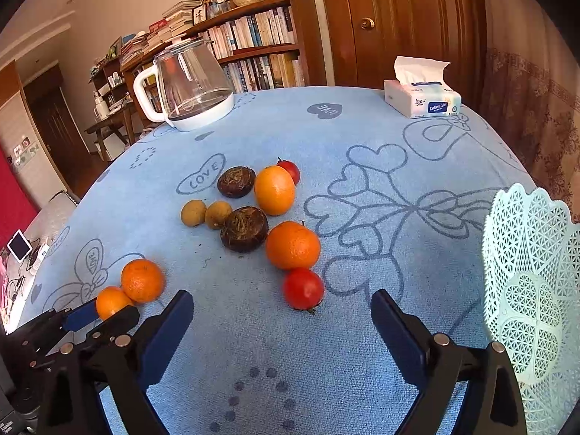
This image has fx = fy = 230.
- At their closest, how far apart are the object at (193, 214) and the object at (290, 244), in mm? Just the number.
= 87
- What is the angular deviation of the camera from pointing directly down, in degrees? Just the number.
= 43
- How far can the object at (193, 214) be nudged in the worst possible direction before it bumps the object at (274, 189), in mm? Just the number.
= 56
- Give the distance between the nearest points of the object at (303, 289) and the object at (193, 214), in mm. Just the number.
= 115
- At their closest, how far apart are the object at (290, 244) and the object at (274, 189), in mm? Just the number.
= 36
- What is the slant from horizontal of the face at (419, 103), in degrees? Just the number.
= 86
